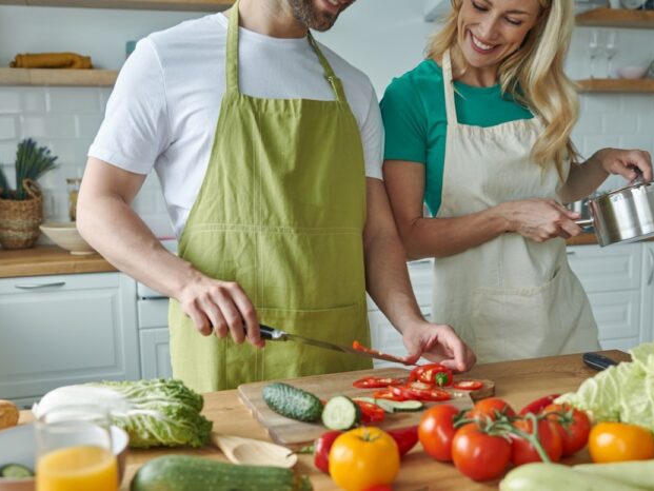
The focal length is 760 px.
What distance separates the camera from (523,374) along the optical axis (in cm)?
146

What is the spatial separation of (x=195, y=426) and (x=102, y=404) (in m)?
0.13

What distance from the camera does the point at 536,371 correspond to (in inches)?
58.1

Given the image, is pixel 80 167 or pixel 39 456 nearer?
pixel 39 456

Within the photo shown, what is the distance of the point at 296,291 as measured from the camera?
153 centimetres

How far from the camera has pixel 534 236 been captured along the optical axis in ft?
5.74

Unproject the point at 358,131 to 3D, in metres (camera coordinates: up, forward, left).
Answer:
(0.25, 1.66, -0.07)

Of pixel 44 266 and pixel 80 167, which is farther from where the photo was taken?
pixel 80 167

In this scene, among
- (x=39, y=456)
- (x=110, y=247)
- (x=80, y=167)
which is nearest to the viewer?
(x=39, y=456)

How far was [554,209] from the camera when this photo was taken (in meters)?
1.70

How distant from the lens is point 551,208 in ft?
5.59

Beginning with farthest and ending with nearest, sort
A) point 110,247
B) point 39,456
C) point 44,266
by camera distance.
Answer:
point 44,266 → point 110,247 → point 39,456

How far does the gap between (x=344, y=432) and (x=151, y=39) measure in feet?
2.94

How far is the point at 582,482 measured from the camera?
832mm

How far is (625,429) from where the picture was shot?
0.98 metres

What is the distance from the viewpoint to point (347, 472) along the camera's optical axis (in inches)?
36.8

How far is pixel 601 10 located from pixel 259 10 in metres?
2.60

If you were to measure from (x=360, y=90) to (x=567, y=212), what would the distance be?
1.76 ft

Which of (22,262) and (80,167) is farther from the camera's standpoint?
(80,167)

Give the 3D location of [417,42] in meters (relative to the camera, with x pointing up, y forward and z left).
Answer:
(1.01, 3.78, -0.45)

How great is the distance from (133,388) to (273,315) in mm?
437

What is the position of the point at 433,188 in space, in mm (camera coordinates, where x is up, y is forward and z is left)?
(140, 1848, -259)

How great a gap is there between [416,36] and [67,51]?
5.40 ft
